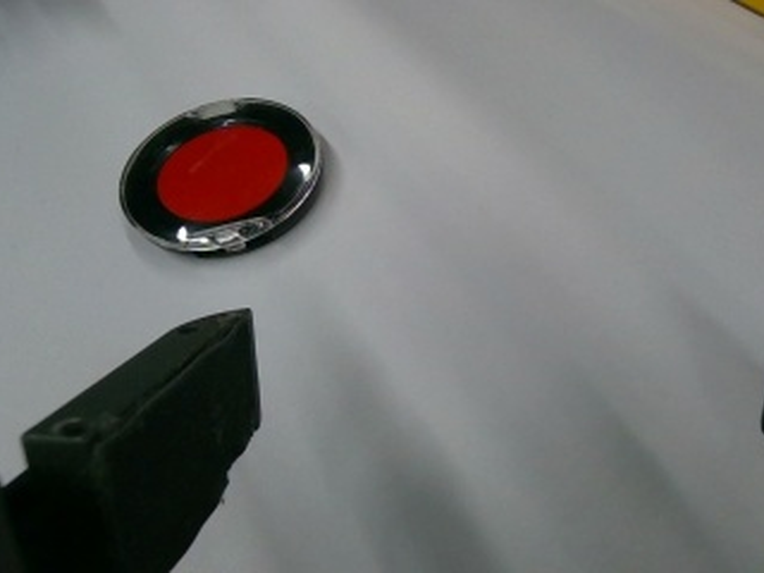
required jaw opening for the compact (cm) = 6.1
